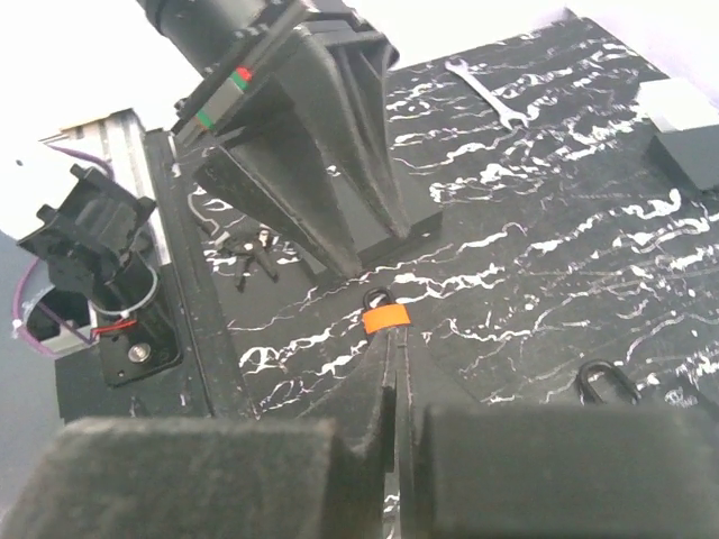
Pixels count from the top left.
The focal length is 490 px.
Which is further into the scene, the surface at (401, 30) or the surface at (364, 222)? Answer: The surface at (401, 30) sits farther back.
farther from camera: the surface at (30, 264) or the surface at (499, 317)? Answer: The surface at (30, 264) is deeper.
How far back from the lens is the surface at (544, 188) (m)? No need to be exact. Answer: Maybe 0.58 m.
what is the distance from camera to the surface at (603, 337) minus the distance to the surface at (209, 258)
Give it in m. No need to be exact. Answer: Close to -0.10 m.
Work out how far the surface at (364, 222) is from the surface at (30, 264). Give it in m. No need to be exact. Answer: roughly 0.37 m
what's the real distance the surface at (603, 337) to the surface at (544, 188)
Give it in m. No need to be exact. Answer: About 0.21 m, straight-line.
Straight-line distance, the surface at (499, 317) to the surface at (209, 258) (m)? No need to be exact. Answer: approx 0.32 m
